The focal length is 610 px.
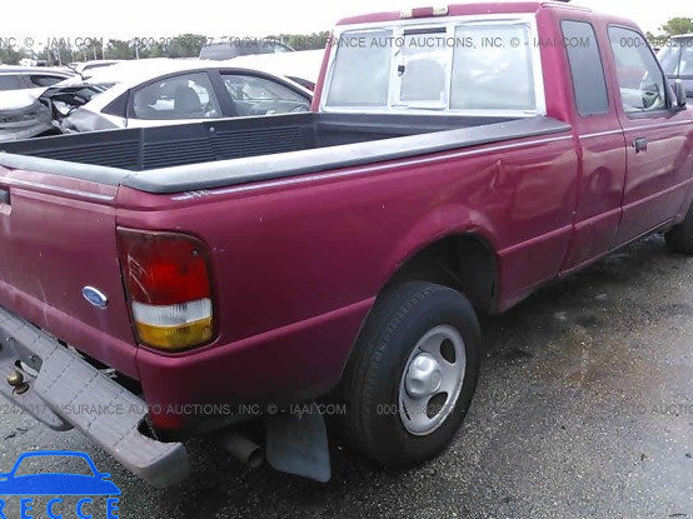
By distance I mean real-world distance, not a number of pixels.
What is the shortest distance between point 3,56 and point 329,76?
2819 cm

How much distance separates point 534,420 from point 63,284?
215 centimetres

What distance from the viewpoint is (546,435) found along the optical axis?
2.81 m

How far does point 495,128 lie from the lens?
2.86m

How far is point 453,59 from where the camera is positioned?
3613mm

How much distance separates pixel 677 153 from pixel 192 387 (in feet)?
12.7

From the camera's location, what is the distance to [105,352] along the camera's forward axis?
6.53 ft

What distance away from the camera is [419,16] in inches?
148

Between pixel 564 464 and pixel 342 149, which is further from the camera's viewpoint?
pixel 564 464

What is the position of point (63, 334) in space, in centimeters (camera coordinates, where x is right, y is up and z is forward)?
(-100, -26, 220)

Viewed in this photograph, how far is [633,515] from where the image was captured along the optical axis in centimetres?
230

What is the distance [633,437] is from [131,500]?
7.27ft

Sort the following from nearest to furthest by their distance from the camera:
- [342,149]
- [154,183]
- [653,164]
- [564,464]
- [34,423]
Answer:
1. [154,183]
2. [342,149]
3. [564,464]
4. [34,423]
5. [653,164]

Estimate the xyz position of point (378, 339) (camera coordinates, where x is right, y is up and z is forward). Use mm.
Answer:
(121, -303, 2319)

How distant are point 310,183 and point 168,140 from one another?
1858 millimetres

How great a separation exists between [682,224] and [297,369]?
162 inches

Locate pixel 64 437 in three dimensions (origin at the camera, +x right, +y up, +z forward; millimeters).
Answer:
(-1338, -844, 2958)

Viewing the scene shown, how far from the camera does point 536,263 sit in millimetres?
3107

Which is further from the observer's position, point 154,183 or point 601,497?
point 601,497

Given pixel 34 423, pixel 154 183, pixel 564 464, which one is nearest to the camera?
pixel 154 183

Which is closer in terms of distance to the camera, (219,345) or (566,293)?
(219,345)

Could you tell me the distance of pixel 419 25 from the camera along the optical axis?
3.77m

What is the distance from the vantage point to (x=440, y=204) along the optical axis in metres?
2.43
